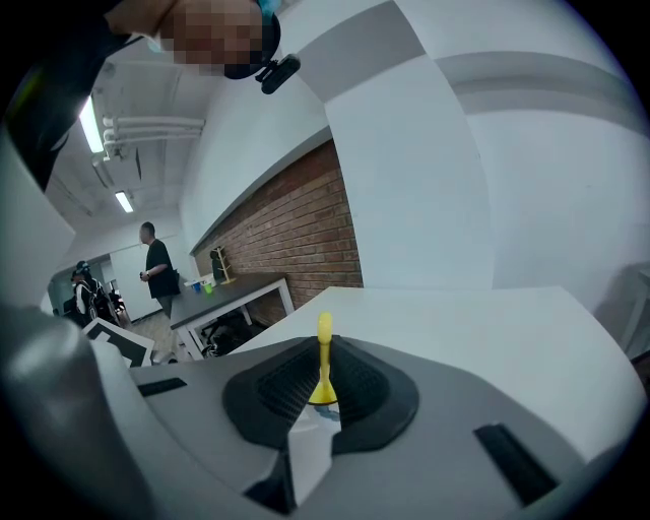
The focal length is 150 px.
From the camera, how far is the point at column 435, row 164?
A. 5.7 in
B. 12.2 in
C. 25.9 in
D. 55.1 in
B
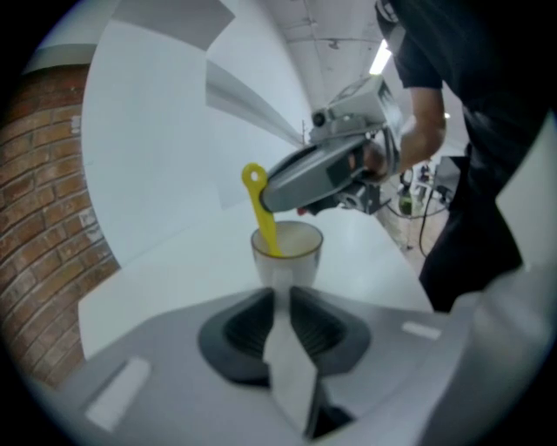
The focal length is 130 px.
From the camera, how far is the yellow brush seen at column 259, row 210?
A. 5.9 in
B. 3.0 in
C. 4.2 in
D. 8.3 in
C
